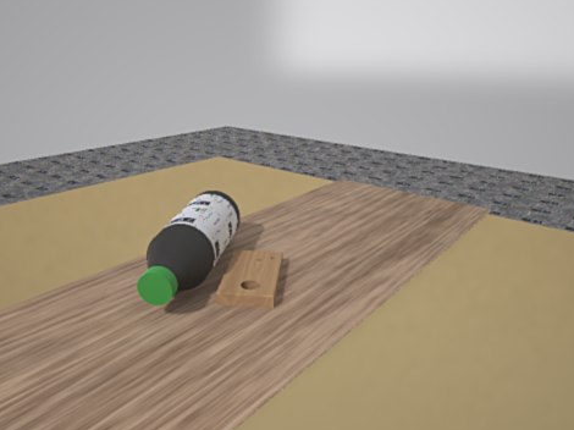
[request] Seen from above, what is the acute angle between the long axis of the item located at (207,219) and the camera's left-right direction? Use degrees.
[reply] 83
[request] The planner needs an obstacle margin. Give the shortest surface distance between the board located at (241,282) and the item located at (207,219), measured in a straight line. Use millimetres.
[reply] 10
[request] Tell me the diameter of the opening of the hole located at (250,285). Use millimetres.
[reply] 18
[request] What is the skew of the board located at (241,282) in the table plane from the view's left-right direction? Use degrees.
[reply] 86
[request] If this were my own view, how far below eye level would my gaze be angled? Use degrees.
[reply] 19
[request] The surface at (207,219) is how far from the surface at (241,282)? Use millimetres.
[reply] 74
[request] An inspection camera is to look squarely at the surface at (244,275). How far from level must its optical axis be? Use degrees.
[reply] 88
